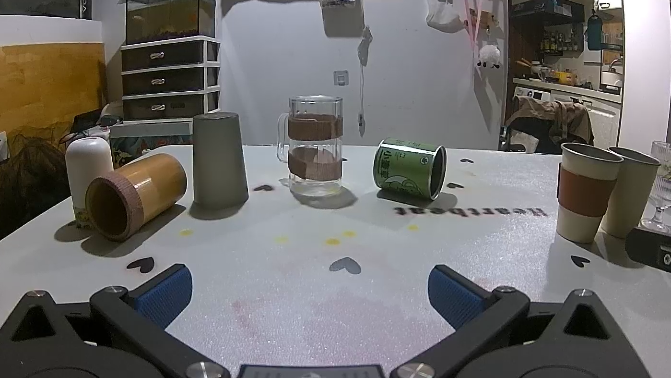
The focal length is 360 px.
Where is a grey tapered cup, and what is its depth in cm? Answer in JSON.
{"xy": [218, 155], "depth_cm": 43.9}
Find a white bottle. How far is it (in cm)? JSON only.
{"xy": [88, 157], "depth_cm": 36.0}
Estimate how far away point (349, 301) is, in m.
0.267
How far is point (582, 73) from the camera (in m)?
2.362
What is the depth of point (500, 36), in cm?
116.5
